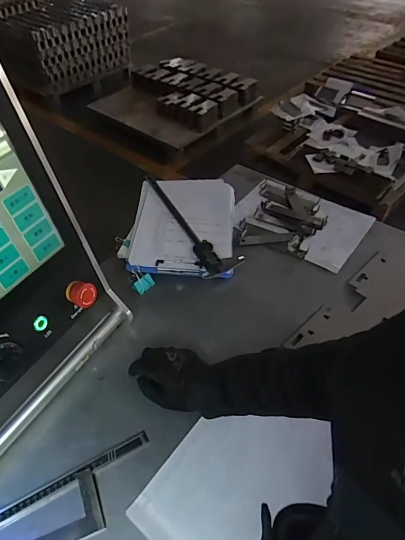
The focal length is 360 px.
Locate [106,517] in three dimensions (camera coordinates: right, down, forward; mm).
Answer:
(-135, 346, 474)

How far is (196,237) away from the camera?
843 millimetres

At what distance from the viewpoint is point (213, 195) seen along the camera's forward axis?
96.4cm

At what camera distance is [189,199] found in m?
0.931

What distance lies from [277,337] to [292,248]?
0.243 metres

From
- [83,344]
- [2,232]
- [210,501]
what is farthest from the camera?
[83,344]

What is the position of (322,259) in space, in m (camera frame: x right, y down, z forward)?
(0.255, -0.020, 0.822)

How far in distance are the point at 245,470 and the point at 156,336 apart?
0.274 metres

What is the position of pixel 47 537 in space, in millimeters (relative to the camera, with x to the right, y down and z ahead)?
(-211, 364, 453)

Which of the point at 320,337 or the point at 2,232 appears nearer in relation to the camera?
the point at 2,232

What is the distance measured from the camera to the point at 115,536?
46.0cm

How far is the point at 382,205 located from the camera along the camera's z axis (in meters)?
2.323

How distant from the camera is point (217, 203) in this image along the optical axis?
0.947 m

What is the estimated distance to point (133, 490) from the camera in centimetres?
50.0

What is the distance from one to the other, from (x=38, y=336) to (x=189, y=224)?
45.6 cm

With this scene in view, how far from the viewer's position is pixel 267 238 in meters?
0.872

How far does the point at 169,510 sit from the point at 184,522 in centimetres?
2.5

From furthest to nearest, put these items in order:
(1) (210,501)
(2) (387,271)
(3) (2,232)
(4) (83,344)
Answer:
(2) (387,271)
(4) (83,344)
(1) (210,501)
(3) (2,232)

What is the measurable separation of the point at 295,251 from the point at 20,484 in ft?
2.244

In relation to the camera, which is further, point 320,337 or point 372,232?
point 372,232

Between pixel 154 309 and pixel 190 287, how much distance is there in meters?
0.095

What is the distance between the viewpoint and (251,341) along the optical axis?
0.677 meters
